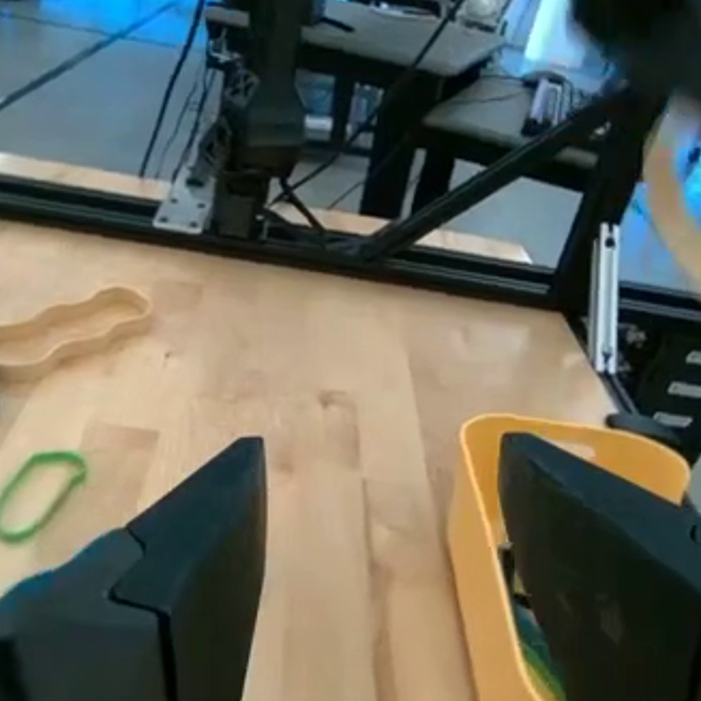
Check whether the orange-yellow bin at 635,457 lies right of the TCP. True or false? true
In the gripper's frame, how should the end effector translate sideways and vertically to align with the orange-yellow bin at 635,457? right by 0.186 m and down by 0.160 m
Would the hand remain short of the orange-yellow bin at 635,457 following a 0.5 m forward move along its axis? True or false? false
